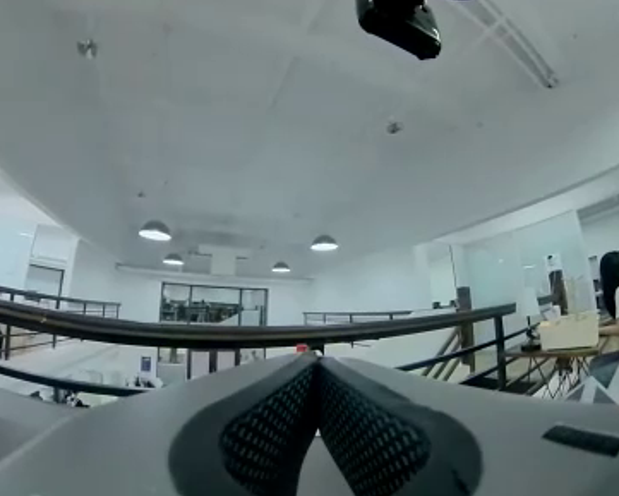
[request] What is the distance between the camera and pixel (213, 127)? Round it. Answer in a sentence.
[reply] That's 334cm.
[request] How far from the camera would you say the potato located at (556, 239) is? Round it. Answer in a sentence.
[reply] I don't see a potato.
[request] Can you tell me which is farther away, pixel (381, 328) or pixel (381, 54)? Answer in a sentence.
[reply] Pixel (381, 54) is deeper.
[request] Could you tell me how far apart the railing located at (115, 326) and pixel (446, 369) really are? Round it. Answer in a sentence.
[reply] I'd say 368cm.
